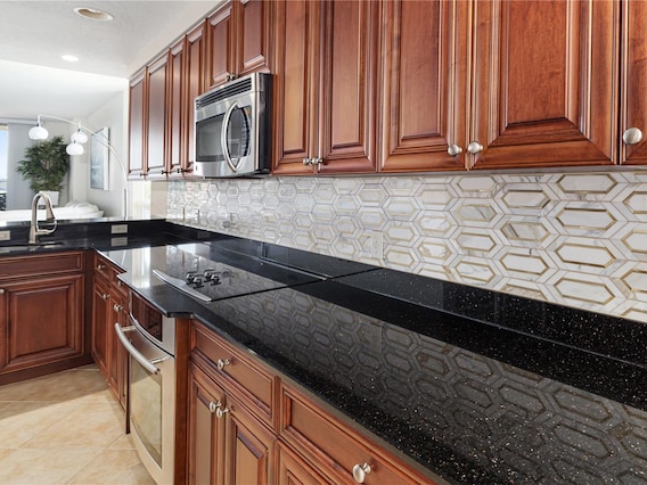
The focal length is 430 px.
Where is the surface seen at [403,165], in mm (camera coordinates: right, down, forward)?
(219, -209, 1177)

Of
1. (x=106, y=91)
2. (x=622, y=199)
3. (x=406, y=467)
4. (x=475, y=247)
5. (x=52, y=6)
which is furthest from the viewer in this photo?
(x=106, y=91)

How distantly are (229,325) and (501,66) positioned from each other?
3.24ft

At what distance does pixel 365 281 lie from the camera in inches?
68.3

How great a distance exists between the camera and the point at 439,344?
1171 mm

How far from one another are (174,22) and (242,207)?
1357 millimetres

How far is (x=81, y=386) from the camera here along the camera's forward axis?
2.86m

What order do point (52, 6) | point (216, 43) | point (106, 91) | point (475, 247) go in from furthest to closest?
point (106, 91) > point (52, 6) > point (216, 43) > point (475, 247)

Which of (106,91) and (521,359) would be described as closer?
(521,359)

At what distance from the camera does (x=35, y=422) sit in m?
2.43

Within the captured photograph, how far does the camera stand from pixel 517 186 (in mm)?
1231

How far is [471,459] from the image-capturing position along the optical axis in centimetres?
64

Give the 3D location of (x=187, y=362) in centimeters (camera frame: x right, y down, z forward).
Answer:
(-48, 42, 153)

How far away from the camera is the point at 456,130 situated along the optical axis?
1026mm

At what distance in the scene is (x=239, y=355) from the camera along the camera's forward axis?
1.22 m

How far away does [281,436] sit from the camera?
1060 millimetres

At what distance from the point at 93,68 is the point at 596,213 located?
437 cm

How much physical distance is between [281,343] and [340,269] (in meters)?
0.75

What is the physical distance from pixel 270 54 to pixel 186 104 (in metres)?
1.00

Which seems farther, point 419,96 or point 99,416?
point 99,416

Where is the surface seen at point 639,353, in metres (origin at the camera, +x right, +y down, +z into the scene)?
(0.73, 0.26, 0.99)

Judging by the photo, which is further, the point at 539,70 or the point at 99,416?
the point at 99,416

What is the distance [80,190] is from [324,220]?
731 cm
